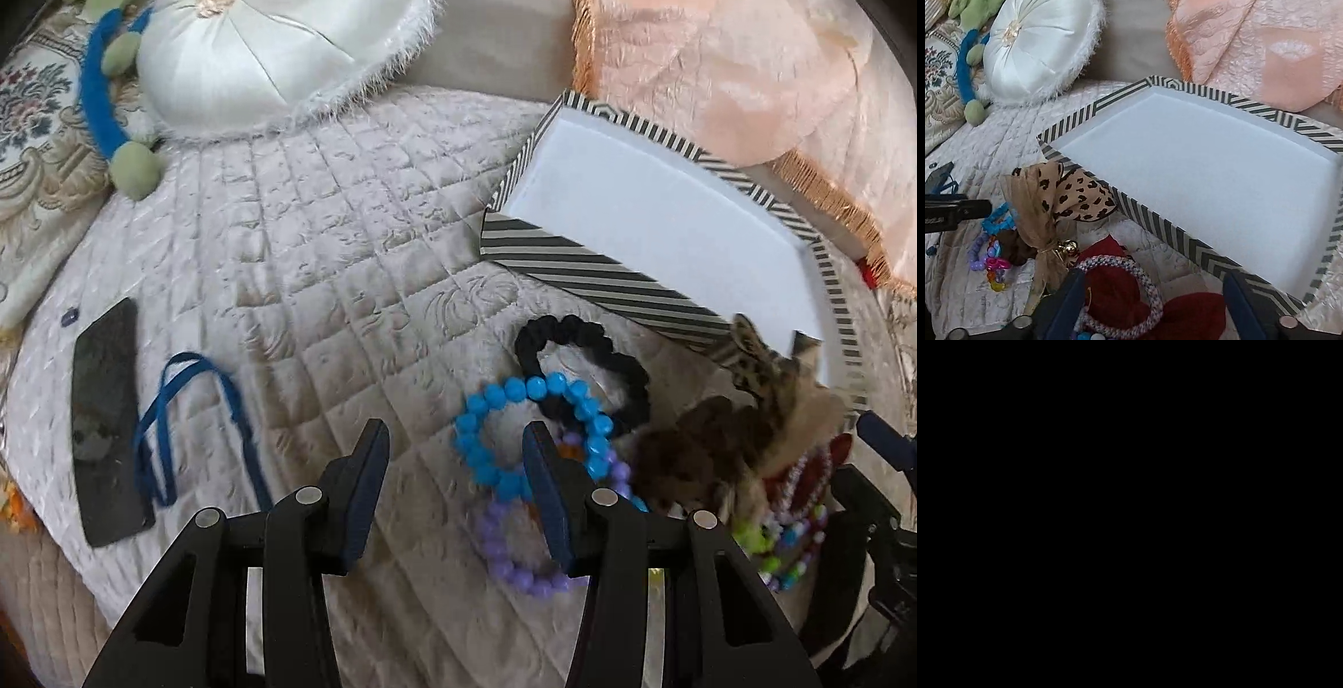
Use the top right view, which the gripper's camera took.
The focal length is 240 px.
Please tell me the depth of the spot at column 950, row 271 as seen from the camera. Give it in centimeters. About 19.8 centimeters.
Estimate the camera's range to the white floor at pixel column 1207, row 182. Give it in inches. About 9.4 inches.
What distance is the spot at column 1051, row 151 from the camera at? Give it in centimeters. About 27.5 centimeters.
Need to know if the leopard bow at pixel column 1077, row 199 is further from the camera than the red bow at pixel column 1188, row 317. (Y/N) Y.
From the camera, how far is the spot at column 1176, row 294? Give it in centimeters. About 15.8 centimeters.
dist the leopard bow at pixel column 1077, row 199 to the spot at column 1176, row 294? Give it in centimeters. About 10.1 centimeters.
